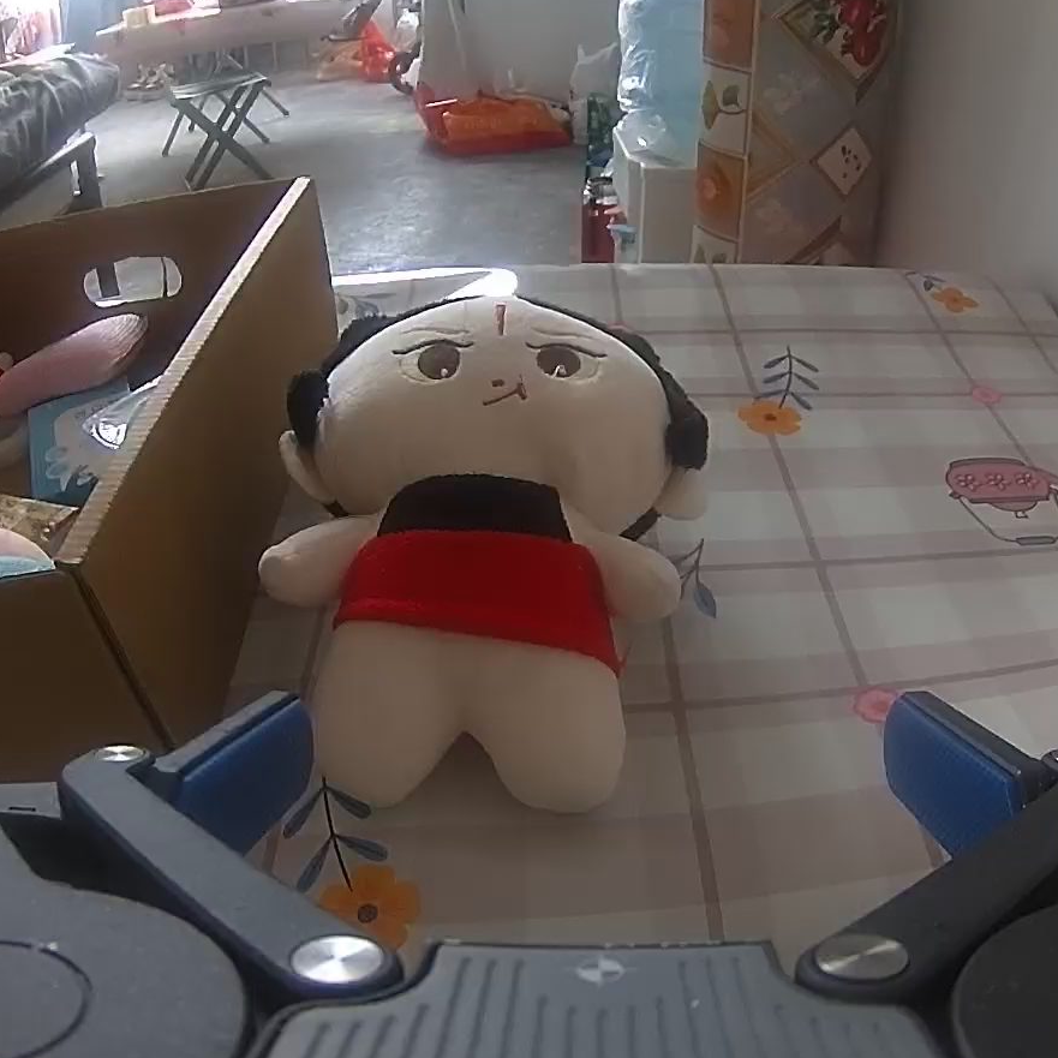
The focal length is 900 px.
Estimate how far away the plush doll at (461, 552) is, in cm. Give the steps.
True span ~ 12.5 cm
Opposite edges: (311, 528), (679, 589)
Apparent span = sqrt((679 - 311)**2 + (589 - 528)**2) = 373 px
Distance = focal length * true span / apparent span = 900 * 12.5 / 373 = 30.2 cm
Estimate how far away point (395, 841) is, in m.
0.27
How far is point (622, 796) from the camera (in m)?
0.28
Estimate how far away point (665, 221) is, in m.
1.10
